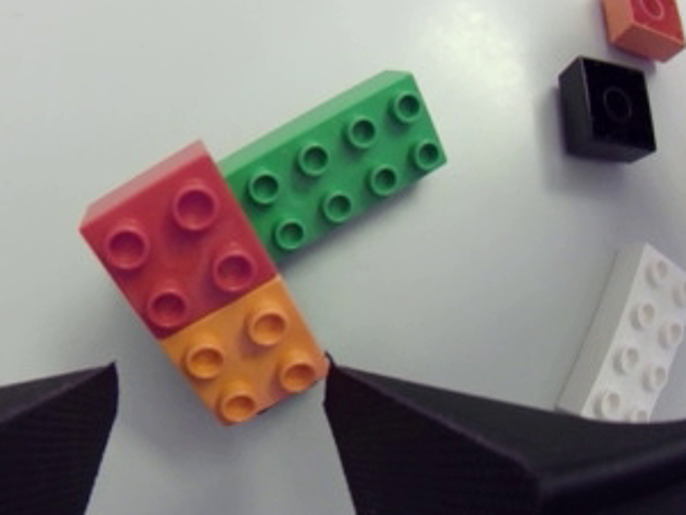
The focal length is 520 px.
Of the white brick near (634,333) and the red brick near (178,238), the one in front from the camera's view is the red brick.
Depth comparison of the green brick near (338,160) and point (176,105): the farther is point (176,105).
The actual distance between point (370,368) and point (176,105) is close to 11 centimetres.
The picture puts the black brick near (607,105) at a depth of 16 centimetres.
From where the picture was taken, point (536,361) is about 17 centimetres away.
